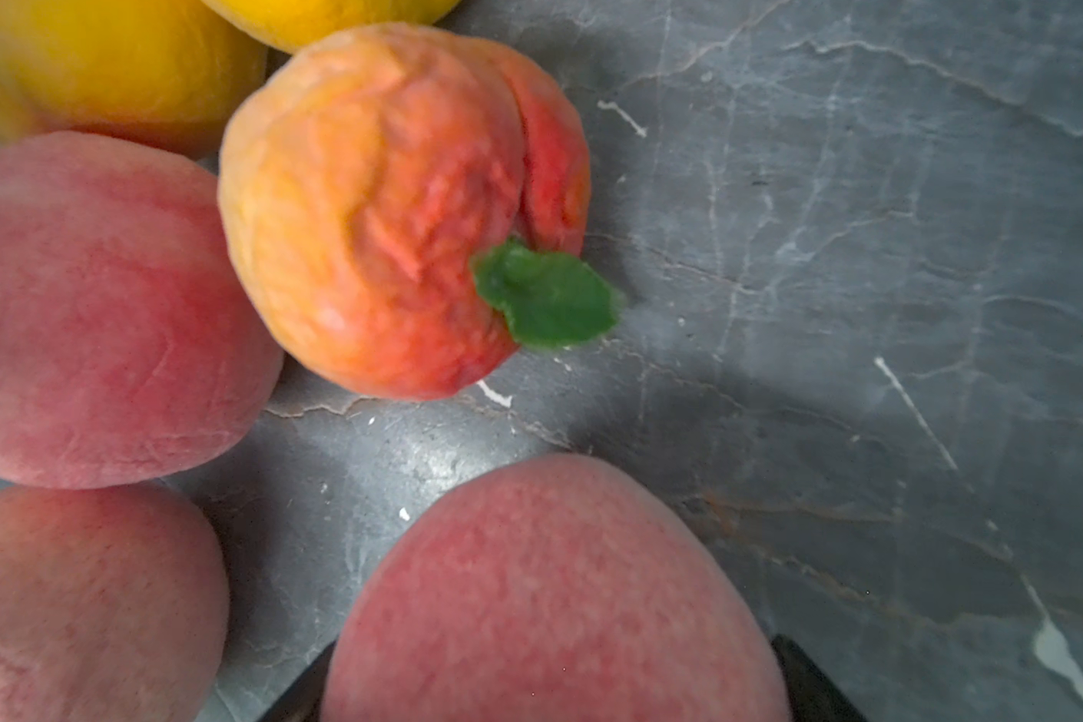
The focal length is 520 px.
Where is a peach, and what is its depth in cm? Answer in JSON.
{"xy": [554, 643], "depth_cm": 6.4}
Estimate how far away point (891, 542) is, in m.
0.104
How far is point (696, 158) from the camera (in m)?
0.122
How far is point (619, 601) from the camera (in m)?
0.067
